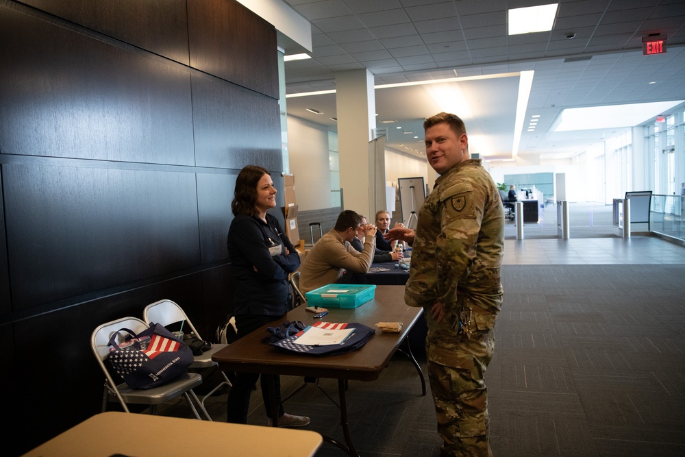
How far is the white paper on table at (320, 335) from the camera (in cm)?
227.5
